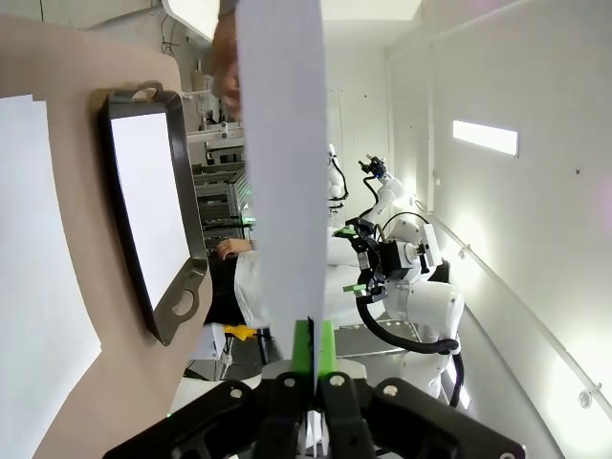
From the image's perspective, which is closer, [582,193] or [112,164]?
[112,164]

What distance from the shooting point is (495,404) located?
2517 mm

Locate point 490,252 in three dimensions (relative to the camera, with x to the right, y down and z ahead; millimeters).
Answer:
(1688, 183, 2821)

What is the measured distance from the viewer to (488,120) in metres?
2.62

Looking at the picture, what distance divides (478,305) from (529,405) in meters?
1.13

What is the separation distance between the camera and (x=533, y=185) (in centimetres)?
212.3

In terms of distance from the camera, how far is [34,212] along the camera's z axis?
0.26 metres

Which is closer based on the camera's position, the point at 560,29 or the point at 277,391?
the point at 277,391

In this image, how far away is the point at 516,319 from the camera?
7.643 feet

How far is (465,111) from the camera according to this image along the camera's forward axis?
296.8 cm

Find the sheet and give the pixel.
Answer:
[282, 143]

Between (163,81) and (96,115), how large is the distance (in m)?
0.25

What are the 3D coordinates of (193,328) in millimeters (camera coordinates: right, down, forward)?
(-238, 207, 701)

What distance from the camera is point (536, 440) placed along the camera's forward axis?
6.077 feet

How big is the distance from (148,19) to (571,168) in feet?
10.43

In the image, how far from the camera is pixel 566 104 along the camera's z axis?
5.302ft

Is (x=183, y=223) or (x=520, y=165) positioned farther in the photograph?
(x=520, y=165)

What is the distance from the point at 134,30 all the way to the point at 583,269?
3.38 metres
